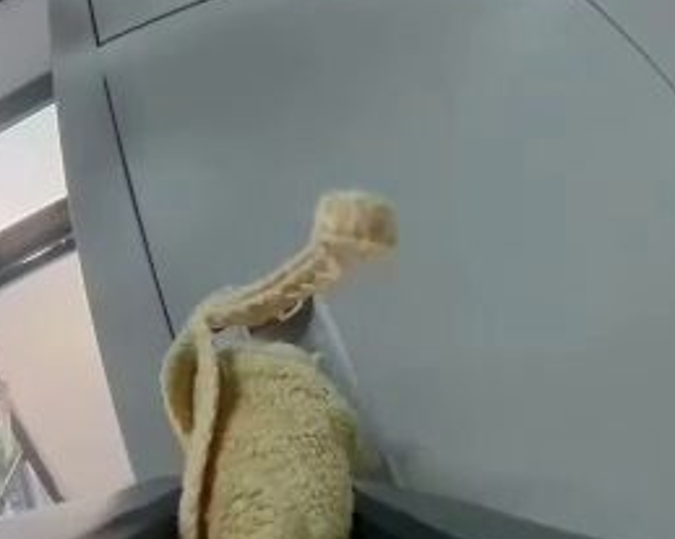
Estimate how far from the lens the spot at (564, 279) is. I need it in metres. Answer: ~0.147 metres
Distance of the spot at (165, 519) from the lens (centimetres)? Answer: ~6.7 centimetres
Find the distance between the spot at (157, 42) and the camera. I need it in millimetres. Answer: ~188 millimetres
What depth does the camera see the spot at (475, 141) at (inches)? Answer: ~6.6 inches
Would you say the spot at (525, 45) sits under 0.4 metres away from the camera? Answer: Yes
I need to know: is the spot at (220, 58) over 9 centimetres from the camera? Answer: Yes
